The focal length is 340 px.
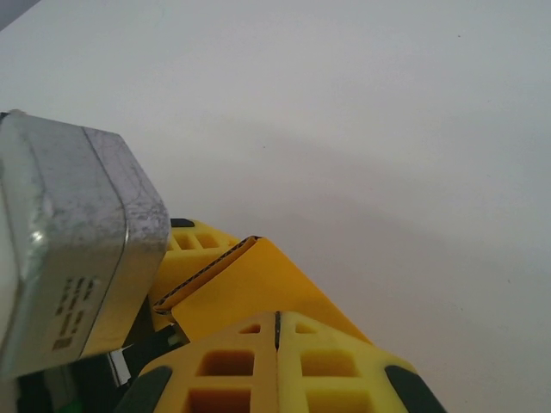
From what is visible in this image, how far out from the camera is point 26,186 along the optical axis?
2.65 inches

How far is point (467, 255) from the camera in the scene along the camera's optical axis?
195 mm

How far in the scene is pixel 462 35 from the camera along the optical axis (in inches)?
11.39

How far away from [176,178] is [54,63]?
276mm

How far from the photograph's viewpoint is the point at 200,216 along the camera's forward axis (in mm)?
247

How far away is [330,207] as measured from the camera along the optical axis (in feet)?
0.753

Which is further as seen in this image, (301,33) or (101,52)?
(101,52)

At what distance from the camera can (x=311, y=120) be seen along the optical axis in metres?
0.274

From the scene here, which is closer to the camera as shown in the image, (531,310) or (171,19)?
(531,310)

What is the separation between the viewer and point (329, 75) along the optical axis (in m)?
0.297

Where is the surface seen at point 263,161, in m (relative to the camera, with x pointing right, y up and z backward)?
(-0.011, 0.035, -0.261)

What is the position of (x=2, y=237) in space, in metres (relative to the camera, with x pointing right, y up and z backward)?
(-0.055, -0.006, -0.067)

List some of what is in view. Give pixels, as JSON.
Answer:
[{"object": "orange card", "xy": [250, 288]}]

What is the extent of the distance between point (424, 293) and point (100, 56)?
0.419 meters

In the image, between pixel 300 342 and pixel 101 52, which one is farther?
pixel 101 52

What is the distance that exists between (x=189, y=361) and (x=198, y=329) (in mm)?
35

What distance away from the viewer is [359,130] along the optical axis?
0.847 feet

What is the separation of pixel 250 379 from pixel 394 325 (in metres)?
0.146
